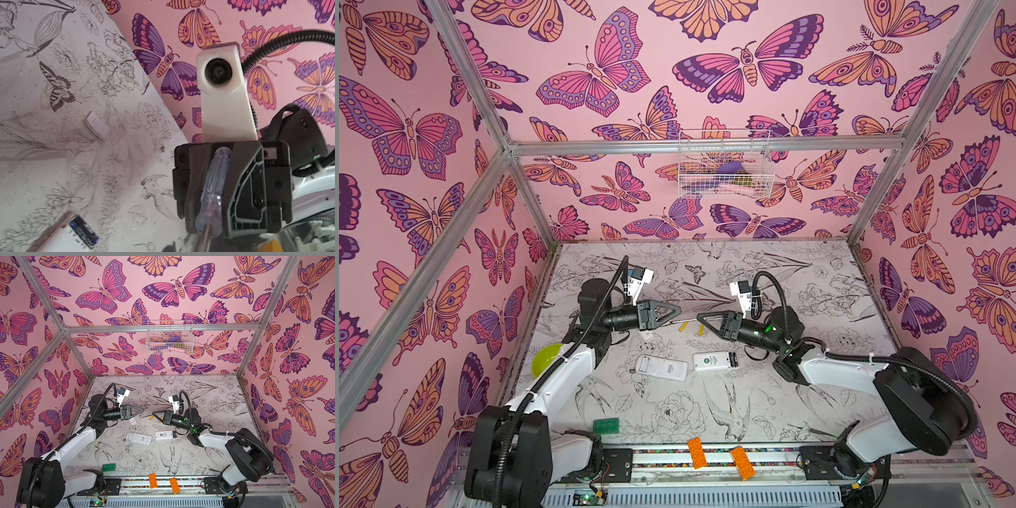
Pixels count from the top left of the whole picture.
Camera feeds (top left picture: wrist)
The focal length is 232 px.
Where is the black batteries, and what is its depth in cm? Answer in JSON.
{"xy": [84, 230], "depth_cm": 31.5}
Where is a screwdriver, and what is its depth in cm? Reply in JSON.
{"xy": [211, 190], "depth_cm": 13.9}
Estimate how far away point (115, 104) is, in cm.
53.0
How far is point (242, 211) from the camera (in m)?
0.172
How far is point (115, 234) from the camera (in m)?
0.370
